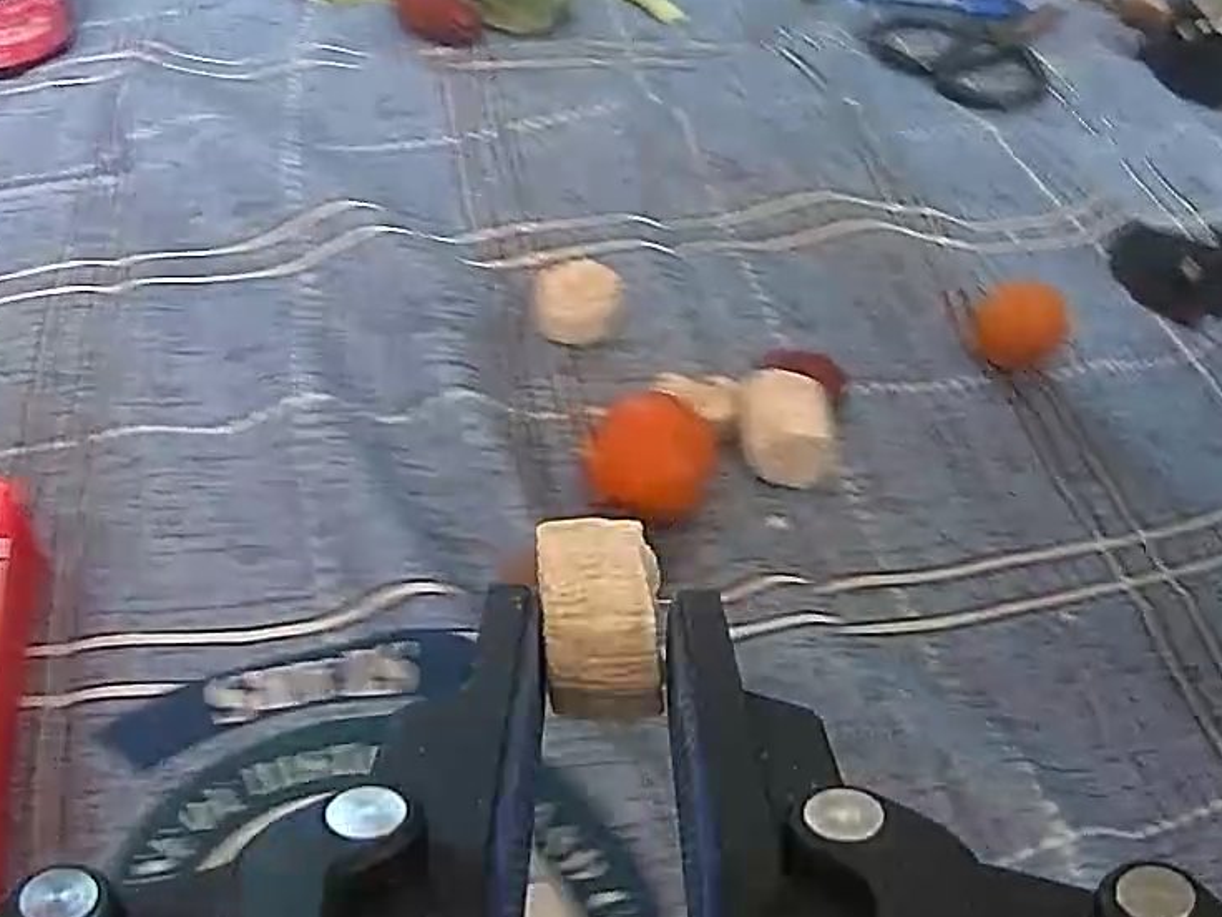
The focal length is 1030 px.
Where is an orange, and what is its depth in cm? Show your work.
Pixel: (646, 454)
Endpoints: (595, 431), (708, 481)
Apparent size = sqrt((708 - 595)^2 + (481 - 431)^2) = 124 px
Real size: about 3.0 cm
Distance = focal length * real size / apparent size = 1030 * 3.0 / 124 = 24.9 cm
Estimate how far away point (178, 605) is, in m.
0.231
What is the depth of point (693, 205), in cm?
36.4
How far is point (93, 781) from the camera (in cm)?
19.2
